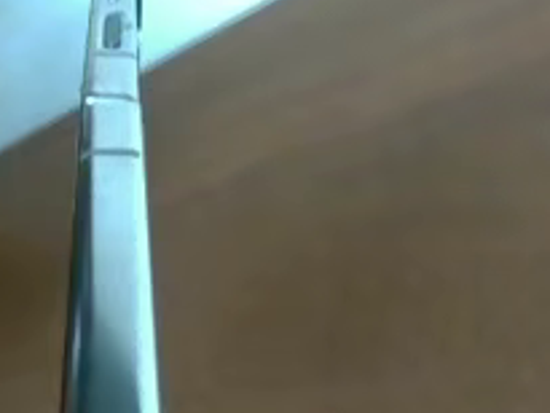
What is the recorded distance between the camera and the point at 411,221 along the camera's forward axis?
0.445 m

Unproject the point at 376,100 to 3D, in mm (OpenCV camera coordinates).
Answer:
(54, -59, 505)

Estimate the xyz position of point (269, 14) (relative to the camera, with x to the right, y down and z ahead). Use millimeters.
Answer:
(-6, -136, 627)

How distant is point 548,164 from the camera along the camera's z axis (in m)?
0.408

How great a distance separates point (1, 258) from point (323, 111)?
357 mm

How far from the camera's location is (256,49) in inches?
24.30

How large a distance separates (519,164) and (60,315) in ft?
1.166

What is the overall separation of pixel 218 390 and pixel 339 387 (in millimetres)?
84

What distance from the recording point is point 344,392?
0.421 meters

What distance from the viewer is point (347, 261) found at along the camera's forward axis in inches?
18.15

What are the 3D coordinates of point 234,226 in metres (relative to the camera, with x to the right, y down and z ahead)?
(-0.027, 0.012, 0.538)

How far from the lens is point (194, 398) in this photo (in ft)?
1.603

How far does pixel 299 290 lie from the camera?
1.550 feet

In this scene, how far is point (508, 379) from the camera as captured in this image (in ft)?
1.213

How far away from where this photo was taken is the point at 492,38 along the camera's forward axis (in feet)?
1.537

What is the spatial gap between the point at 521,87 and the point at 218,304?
201 millimetres
